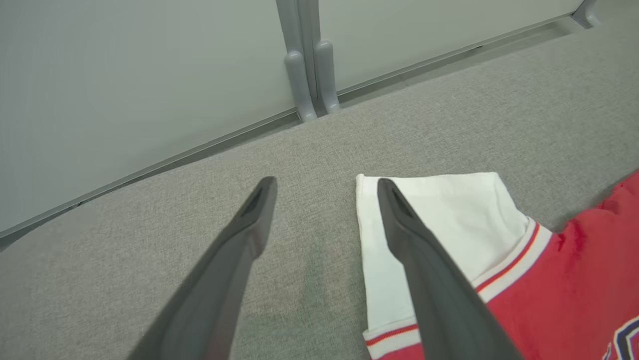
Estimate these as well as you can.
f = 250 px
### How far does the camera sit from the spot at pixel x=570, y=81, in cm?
It's about 27.5 centimetres away.

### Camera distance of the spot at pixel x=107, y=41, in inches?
The camera is 13.6 inches from the spot at pixel x=107, y=41.

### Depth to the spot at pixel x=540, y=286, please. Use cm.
It's 16.7 centimetres away.

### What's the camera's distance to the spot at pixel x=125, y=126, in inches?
Its depth is about 18.8 inches.

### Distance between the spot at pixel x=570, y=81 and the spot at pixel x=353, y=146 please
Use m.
Around 0.277 metres, point to point.

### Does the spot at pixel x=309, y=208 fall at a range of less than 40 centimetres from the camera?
Yep

